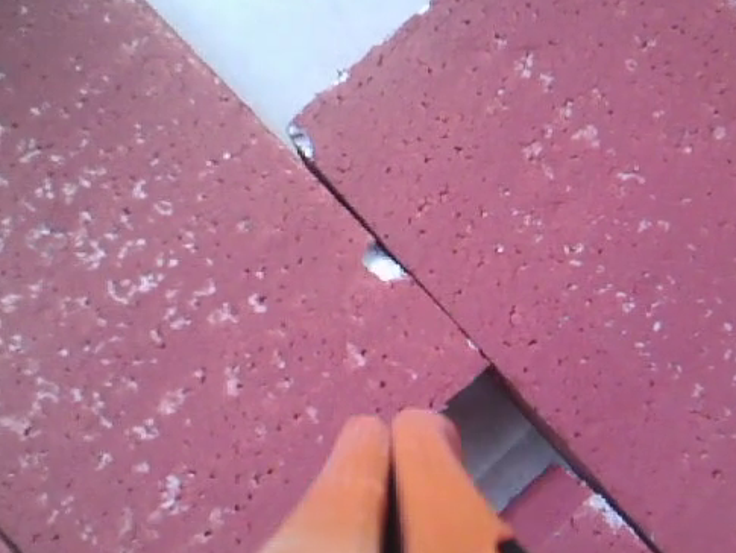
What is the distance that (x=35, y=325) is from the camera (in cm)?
19.7

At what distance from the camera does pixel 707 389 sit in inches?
7.65

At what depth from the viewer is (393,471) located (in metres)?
0.10

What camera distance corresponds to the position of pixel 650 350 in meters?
0.20

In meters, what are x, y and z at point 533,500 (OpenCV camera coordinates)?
(0.043, 0.058, 0.194)

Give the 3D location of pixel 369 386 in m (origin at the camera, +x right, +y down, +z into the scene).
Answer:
(0.000, 0.029, 0.195)

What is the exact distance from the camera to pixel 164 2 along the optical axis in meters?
0.25

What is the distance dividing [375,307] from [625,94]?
3.49 inches

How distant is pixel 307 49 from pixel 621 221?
11.7 centimetres

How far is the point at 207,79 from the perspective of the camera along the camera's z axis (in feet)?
0.65

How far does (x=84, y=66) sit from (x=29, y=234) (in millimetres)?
46

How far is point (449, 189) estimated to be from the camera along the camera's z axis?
0.652 feet

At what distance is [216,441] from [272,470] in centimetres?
1.6

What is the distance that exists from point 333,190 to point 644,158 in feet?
0.28

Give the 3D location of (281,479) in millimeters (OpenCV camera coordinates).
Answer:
(-22, 52, 193)

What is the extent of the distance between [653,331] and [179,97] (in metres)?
0.14

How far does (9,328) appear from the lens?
198mm

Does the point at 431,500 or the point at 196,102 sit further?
the point at 196,102

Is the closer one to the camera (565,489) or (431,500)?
(431,500)

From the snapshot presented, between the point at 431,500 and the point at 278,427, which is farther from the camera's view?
the point at 278,427

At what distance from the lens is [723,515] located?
7.57 inches
